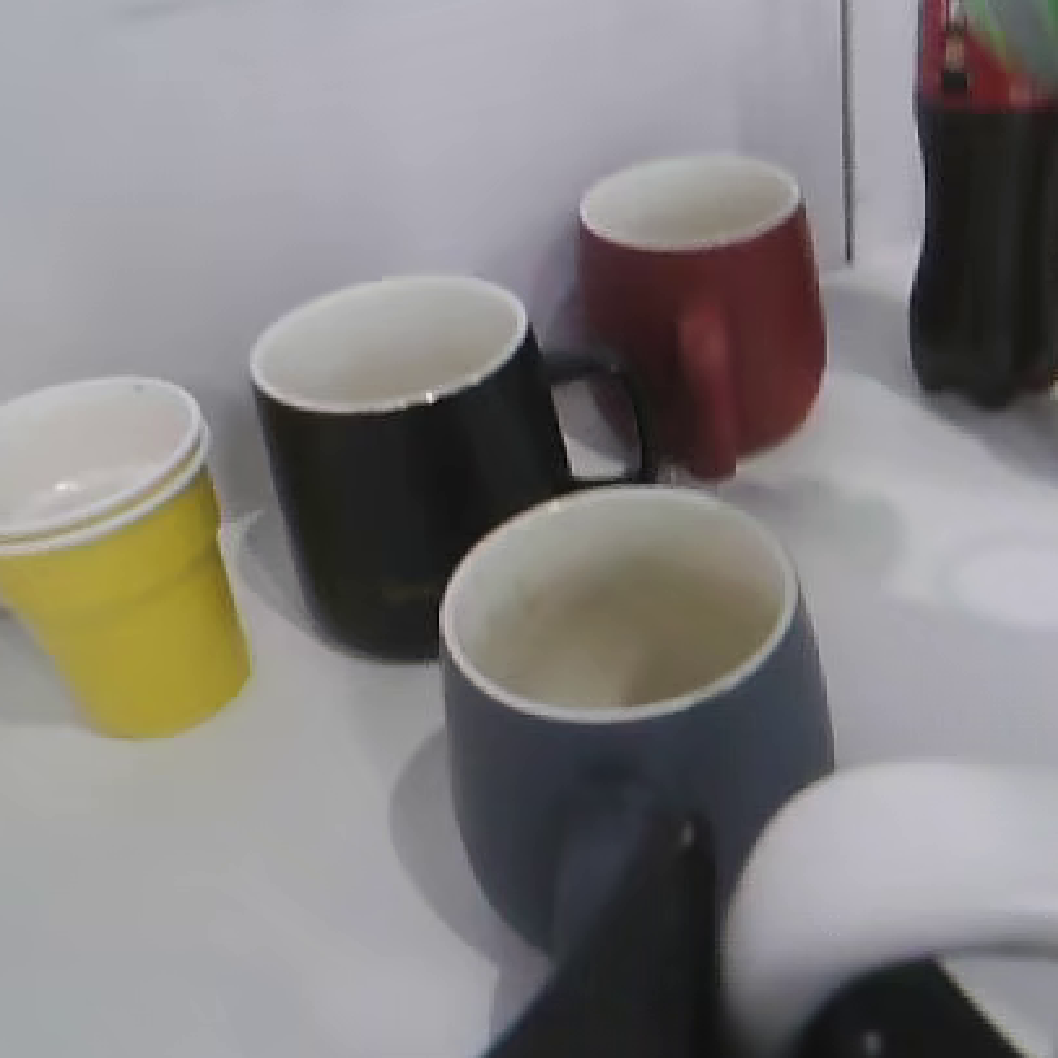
How far should the jaws open to grab the cup located at (700,276)?
(a) 0.132 metres (b) 0.080 metres

b

Looking at this photo, what's the depth of the cup located at (700,276)?
(a) 0.187 metres (b) 0.414 metres (c) 0.125 metres (d) 0.278 metres

b

